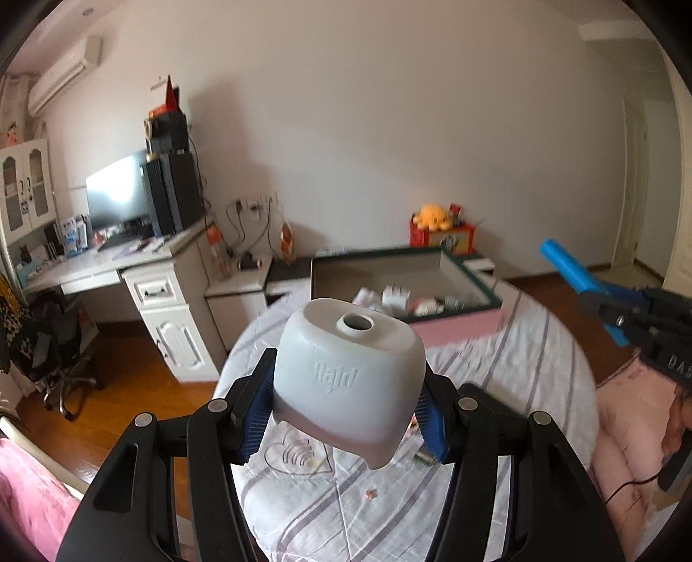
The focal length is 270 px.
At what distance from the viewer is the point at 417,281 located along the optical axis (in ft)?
1.694

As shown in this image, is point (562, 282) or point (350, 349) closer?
point (350, 349)

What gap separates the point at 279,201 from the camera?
134.1 cm

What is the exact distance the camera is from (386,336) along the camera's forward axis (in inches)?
3.38

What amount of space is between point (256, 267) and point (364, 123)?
932 millimetres

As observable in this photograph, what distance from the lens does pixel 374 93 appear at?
112.5cm

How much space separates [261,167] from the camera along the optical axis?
124.8 cm

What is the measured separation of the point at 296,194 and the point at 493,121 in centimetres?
129.2

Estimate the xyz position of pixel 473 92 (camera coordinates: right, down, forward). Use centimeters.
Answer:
(79.8, -114.1, 112.9)

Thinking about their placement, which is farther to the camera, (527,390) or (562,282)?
(562,282)

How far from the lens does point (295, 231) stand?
56.25 inches

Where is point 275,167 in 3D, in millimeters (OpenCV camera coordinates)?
(-332, -605, 1259)

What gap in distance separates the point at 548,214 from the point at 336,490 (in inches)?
86.65

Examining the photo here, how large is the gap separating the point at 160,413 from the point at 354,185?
5.100 ft

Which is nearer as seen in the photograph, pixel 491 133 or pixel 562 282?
pixel 491 133

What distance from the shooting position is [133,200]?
1.064 m

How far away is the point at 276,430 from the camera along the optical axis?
25.2cm
